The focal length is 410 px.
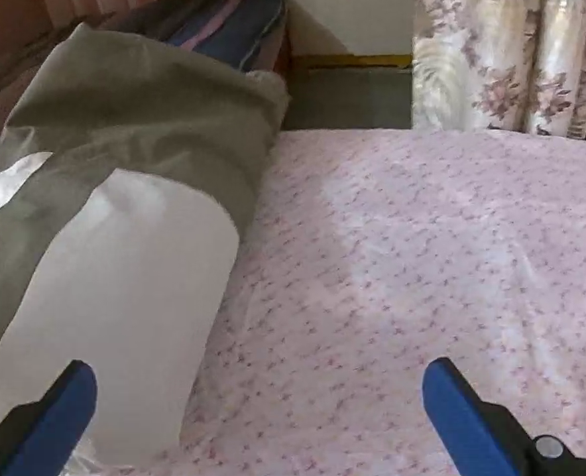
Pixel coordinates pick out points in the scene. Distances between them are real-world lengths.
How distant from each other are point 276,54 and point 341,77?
0.690 m

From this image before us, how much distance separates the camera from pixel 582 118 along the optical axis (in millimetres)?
394

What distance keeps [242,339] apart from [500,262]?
19.6 centimetres

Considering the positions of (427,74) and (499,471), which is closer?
(499,471)

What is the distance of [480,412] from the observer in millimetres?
81

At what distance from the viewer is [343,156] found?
401 mm

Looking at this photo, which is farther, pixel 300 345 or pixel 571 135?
pixel 571 135

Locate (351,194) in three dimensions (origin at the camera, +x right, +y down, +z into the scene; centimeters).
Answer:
(5.1, -3.8, 35.6)

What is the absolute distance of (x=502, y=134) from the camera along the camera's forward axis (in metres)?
0.399

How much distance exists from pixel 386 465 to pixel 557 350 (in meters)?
0.134

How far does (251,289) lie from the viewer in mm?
290

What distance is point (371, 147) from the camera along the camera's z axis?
407 millimetres

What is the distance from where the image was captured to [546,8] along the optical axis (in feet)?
1.043

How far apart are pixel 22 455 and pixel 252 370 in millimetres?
187

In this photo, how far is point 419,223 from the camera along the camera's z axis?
0.318m

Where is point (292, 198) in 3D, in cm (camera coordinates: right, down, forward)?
(0.0, -3.5, 36.1)

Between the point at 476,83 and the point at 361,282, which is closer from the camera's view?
the point at 361,282
